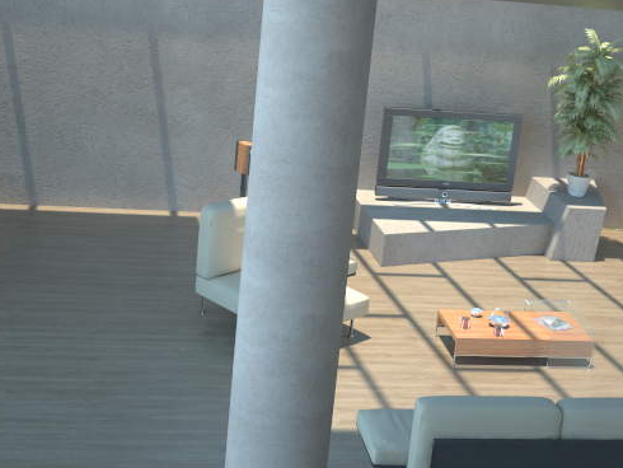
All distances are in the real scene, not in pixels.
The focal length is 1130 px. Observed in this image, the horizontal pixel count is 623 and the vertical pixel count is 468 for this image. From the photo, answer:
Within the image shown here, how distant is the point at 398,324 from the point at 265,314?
6.27 metres

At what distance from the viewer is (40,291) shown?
10.1m

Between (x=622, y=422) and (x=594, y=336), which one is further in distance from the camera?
(x=594, y=336)

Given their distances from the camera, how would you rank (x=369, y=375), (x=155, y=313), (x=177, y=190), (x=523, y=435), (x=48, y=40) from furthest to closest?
(x=177, y=190) → (x=48, y=40) → (x=155, y=313) → (x=369, y=375) → (x=523, y=435)

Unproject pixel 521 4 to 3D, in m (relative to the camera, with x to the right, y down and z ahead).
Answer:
(2.36, -2.57, 12.43)

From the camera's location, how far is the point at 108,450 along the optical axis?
762cm

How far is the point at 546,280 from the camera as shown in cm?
1158

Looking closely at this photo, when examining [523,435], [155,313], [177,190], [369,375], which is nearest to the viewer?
[523,435]

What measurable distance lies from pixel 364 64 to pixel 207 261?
6.01 meters

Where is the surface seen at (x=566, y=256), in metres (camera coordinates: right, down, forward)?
(2.76, 0.24, 12.21)

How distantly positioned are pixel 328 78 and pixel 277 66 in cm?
17

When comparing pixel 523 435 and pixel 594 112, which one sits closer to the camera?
pixel 523 435

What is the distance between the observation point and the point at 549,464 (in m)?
6.77

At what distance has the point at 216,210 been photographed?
949cm

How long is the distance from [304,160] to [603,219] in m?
8.98

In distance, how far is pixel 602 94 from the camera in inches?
477

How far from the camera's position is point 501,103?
1278 centimetres

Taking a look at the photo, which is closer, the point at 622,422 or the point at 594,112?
the point at 622,422

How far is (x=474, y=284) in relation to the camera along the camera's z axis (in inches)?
444

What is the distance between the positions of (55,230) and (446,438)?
6149mm

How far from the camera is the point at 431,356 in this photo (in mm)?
9526

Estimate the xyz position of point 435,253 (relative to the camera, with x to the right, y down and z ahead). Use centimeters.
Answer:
(129, 20, 1174)

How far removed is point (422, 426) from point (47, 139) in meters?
6.84
